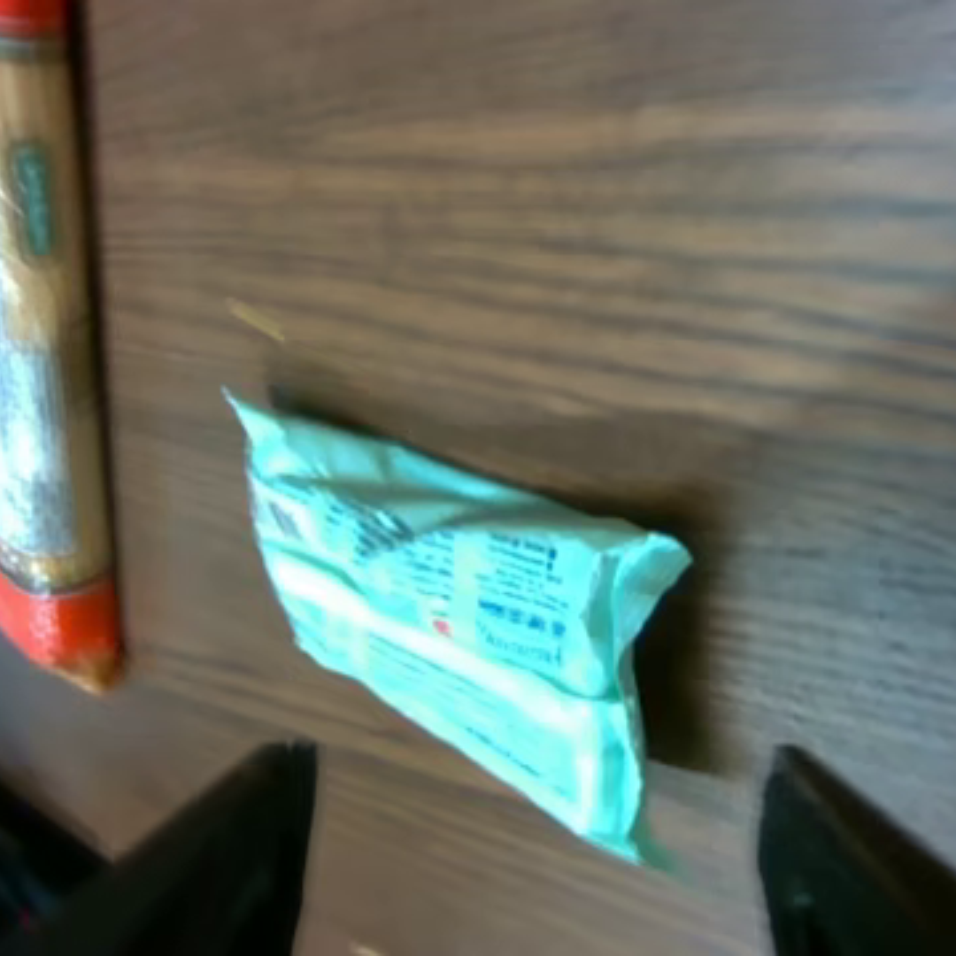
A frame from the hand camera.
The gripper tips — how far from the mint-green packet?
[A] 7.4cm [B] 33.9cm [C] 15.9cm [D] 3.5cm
A

